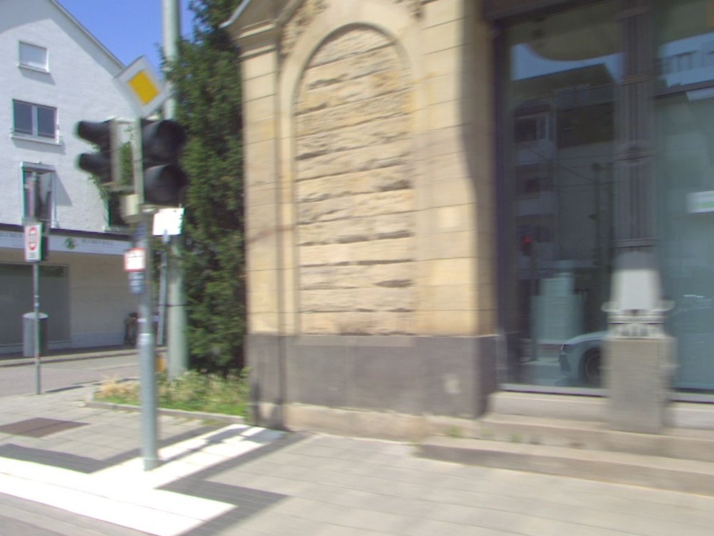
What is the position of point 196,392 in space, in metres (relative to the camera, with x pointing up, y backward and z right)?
(-1.61, -8.32, -2.14)

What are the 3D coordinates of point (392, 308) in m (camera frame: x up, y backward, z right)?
(-0.40, -6.14, 0.37)

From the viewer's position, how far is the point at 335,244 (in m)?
6.62

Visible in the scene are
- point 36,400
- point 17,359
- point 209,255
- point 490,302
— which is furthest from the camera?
point 17,359

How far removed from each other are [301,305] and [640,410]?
3683mm

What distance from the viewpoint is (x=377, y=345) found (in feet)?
20.2

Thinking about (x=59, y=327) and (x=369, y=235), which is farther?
(x=59, y=327)

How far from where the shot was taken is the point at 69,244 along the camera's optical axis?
18895 mm

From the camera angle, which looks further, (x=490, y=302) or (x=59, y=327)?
(x=59, y=327)

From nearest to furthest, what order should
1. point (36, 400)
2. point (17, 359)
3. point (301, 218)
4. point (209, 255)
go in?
point (301, 218), point (209, 255), point (36, 400), point (17, 359)

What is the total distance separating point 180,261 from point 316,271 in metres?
3.34

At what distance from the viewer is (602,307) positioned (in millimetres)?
9383

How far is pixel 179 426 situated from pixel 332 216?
2.99 meters

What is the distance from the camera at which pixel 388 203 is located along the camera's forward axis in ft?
20.5

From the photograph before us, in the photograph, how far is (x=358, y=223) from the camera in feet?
21.0

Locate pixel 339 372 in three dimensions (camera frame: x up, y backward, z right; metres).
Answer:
(-1.06, -6.40, -0.18)

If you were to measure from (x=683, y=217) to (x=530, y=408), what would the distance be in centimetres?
212

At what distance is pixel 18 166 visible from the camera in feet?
83.1

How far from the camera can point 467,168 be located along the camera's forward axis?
5.62 m

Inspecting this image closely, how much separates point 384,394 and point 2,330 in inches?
681

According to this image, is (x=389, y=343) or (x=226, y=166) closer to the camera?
(x=389, y=343)

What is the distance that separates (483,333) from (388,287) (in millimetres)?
1109

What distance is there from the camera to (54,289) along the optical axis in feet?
68.0
